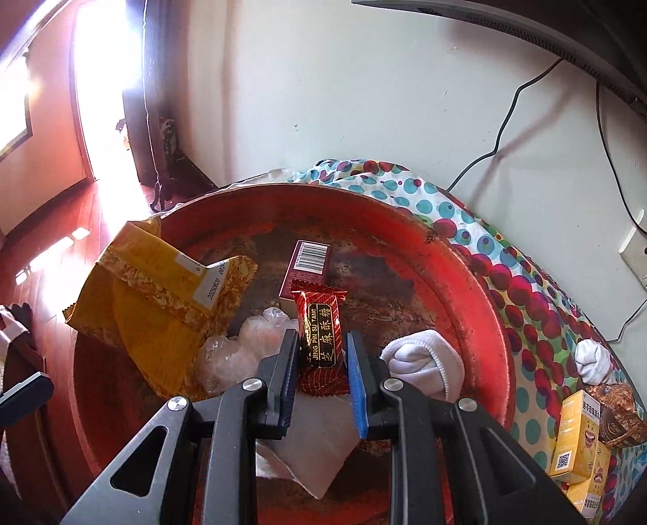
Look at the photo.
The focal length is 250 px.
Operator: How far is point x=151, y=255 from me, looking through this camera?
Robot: 4.7 inches
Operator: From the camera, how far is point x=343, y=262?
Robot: 9.2 inches
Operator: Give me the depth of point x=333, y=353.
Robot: 4.6 inches
